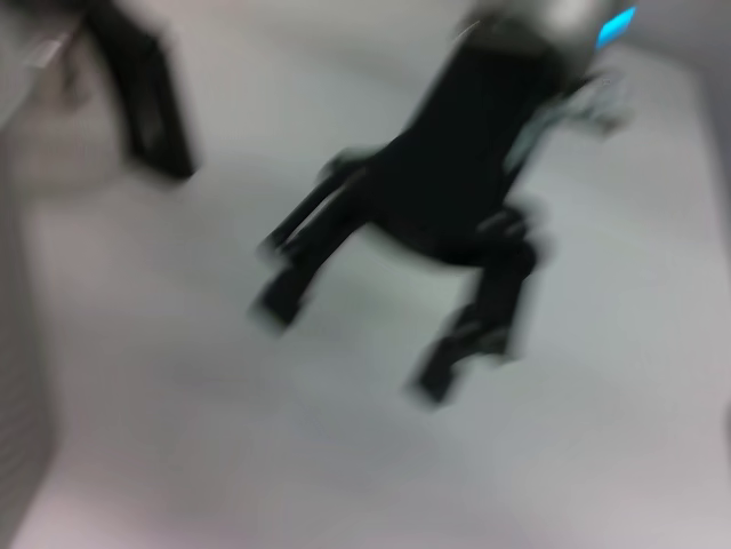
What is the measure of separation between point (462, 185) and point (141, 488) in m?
0.180

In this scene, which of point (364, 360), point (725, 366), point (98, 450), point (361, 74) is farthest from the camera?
point (361, 74)

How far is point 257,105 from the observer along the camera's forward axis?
0.471m

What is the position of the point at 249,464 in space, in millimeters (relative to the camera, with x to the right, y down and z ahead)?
(-48, 82, 307)

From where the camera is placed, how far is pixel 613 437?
36.1 cm

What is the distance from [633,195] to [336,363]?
277 mm

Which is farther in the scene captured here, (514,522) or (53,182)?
(53,182)

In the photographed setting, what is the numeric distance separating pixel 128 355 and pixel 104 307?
0.031 meters

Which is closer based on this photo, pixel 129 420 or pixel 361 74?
pixel 129 420

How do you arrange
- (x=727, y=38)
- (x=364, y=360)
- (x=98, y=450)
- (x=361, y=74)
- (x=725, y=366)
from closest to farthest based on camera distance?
(x=98, y=450) < (x=364, y=360) < (x=725, y=366) < (x=361, y=74) < (x=727, y=38)

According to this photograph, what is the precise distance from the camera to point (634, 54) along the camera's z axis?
0.640m

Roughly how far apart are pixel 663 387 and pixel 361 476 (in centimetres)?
18.6

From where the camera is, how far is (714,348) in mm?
420

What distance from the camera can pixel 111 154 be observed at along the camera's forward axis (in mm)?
408

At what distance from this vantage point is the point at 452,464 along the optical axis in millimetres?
330

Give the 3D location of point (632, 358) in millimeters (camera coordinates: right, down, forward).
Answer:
(156, 45, 399)

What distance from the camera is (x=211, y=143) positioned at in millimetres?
436

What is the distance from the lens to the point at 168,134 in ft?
1.250

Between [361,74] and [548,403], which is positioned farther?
[361,74]

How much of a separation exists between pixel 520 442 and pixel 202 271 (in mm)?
185

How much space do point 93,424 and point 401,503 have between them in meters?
0.139

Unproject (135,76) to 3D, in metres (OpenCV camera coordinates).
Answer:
(-0.112, -0.102, 0.354)

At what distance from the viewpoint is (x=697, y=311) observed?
17.24 inches
